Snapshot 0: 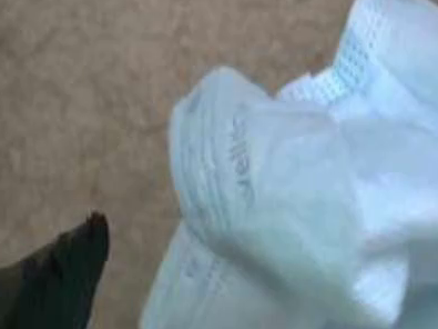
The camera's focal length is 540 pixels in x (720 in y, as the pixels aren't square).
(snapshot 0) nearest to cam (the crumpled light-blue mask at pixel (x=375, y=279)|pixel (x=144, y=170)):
The crumpled light-blue mask at pixel (x=375, y=279).
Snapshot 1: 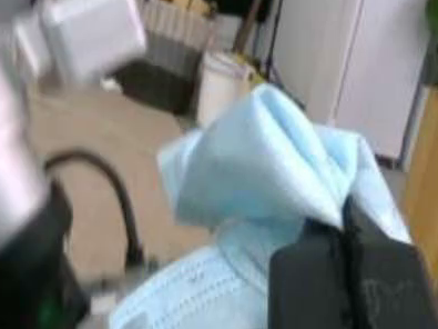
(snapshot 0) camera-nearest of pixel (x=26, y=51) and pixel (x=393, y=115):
Pixel (x=393, y=115).
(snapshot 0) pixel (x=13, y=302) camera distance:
0.089m.
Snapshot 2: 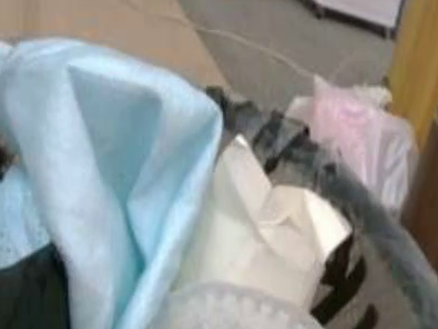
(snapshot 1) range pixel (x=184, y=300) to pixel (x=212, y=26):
2.691m.
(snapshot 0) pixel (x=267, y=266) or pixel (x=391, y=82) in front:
Pixel (x=267, y=266).
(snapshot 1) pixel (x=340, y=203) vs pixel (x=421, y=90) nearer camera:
Pixel (x=340, y=203).
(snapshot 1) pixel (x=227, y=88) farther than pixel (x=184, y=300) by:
2.502m.
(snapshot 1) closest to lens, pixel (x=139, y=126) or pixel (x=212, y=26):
Pixel (x=139, y=126).
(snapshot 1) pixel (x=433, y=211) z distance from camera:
1.370m.
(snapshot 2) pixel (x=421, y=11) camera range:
1.421m.
